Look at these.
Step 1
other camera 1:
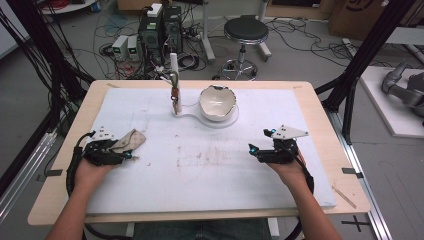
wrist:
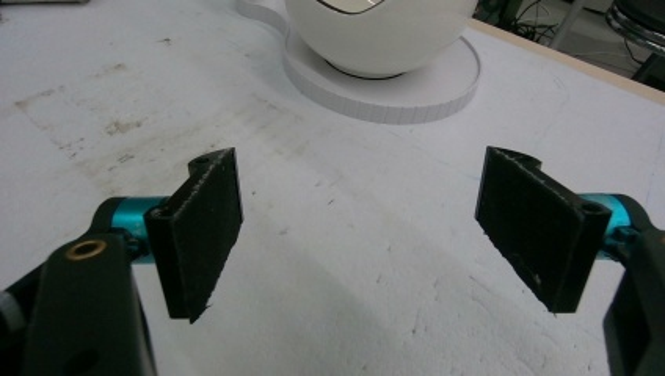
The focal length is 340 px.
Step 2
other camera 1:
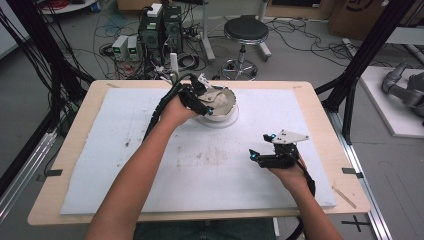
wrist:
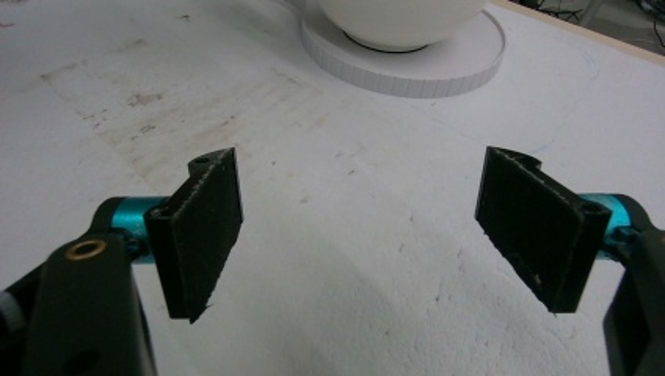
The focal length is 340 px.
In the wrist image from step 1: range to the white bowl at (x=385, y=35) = 8.0 inches
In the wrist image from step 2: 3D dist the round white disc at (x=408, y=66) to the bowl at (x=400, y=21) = 1.4 inches
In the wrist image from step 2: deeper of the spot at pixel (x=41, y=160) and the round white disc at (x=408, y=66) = The round white disc at (x=408, y=66)
